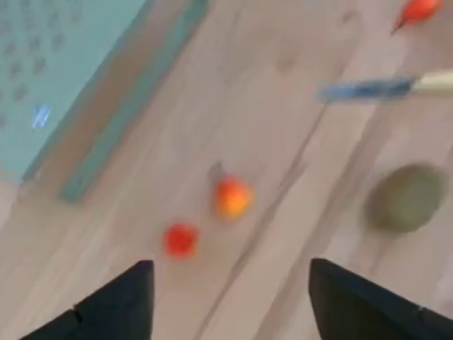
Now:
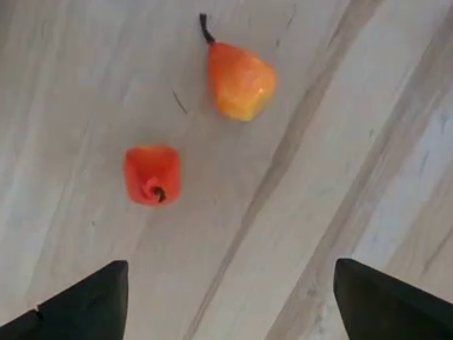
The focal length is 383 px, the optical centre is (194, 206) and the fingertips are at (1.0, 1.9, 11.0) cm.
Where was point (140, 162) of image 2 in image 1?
[178, 231]
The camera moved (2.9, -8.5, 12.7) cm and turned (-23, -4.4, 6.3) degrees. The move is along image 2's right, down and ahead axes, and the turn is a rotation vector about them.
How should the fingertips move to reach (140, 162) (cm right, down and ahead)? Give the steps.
In image 1: (178, 231)
Lens distortion: small
With the camera's turn undone = (178, 231) rotated by (23, 4.4, -6.3) degrees = (202, 72)
Parallax in y = 72 - 162 = -90 px
Pixels from centre = 72 - 206 = -134 px
Depth = (focal length × move down - pixels from centre × move ahead) / parallax = (383 × (-8.5) - (-134) × 12.7) / (-90) = (-3255.5 - (-1701.8)) / (-90) = -1553.7 / (-90) = 17.3 cm
Right of the camera = (x - centre x) × depth / focal length = (140 - 194) × 17.3 / 383 = -2.4 cm
Down from the camera = (y - centre y) × depth / focal length = (162 - 206) × 17.3 / 383 = -2.0 cm
Offset = (right, down, depth) - fingertips = (-2.4, -2.0, 17.3) - (1.0, 1.9, 11.0) = (-3.4, -3.9, 6.3) cm
Would the fingertips close on that exact spot? no
